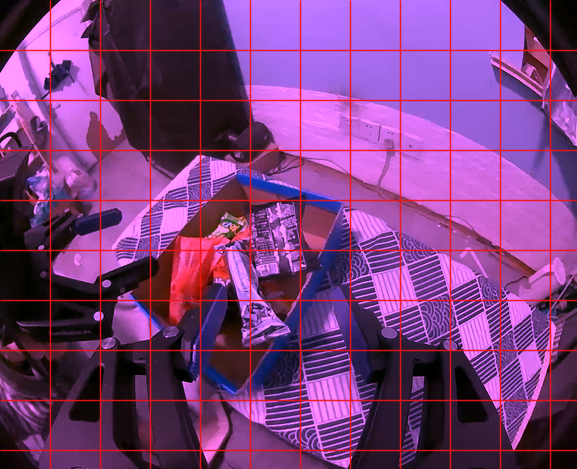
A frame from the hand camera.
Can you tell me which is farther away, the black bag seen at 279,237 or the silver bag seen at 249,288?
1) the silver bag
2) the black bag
2
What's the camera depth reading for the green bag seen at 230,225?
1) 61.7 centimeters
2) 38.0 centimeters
2
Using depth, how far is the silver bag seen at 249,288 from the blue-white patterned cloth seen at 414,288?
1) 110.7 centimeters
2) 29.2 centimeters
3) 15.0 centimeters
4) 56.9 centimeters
2
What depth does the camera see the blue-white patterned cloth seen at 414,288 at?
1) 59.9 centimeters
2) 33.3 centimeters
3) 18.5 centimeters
2
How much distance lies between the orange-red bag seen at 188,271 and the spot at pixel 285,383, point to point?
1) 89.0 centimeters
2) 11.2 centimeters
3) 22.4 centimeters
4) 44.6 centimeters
3
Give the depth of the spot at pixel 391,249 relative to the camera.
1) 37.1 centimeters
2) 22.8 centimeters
1
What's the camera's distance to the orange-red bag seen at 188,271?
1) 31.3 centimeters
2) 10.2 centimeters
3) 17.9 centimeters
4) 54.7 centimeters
1
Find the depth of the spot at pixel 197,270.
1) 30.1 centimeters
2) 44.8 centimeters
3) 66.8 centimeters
1
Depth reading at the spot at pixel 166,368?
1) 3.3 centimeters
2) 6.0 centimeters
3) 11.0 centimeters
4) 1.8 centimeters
2
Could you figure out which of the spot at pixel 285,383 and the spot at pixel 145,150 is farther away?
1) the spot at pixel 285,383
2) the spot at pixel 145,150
2
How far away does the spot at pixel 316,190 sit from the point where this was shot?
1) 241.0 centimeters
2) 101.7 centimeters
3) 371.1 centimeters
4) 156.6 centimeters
2
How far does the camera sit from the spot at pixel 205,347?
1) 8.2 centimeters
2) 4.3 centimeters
1
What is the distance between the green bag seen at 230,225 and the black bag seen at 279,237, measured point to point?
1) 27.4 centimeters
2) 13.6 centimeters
2
